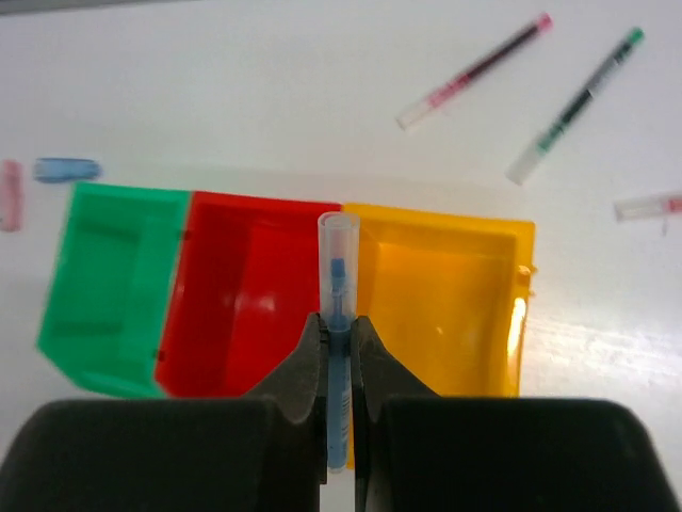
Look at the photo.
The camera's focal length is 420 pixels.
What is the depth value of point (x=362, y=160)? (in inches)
14.3 inches
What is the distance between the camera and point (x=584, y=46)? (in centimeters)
32.4 centimeters
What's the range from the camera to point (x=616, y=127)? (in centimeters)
30.8 centimeters
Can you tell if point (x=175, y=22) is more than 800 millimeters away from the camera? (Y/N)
N
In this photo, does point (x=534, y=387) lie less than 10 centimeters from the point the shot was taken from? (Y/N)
N
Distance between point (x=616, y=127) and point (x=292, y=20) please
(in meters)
0.306 meters
